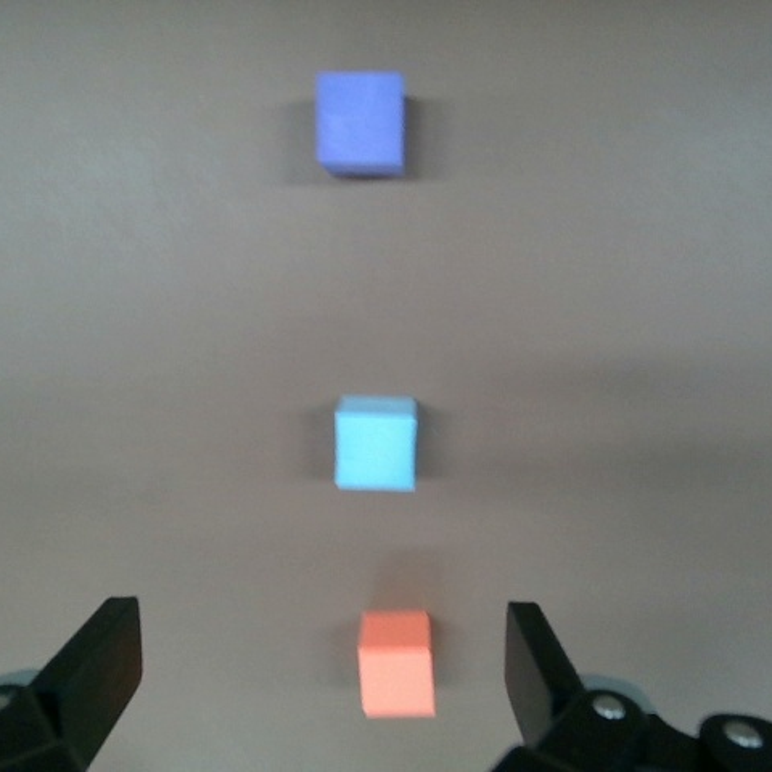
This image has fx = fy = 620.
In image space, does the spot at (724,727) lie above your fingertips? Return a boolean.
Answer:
False.
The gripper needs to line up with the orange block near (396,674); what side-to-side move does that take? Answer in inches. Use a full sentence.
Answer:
Laterally, the orange block near (396,674) lies away from the gripper tips by 1.4 inches right.
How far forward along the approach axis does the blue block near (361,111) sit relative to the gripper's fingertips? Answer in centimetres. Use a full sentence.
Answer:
Looking down the gripper's axis, the fingertips are behind the blue block near (361,111) by 29.5 centimetres.
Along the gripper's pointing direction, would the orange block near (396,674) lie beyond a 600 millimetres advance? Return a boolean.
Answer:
false
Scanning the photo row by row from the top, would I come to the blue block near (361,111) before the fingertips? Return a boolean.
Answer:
True.
